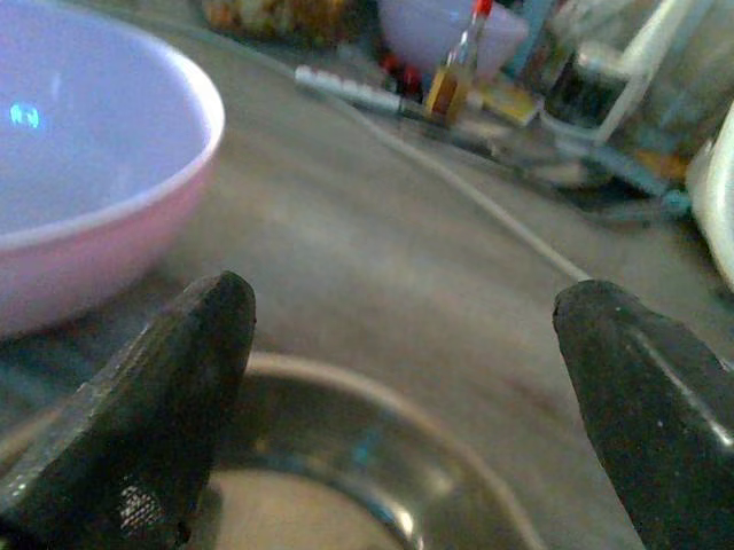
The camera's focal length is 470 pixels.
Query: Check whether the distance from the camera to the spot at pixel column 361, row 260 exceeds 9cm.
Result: Yes.
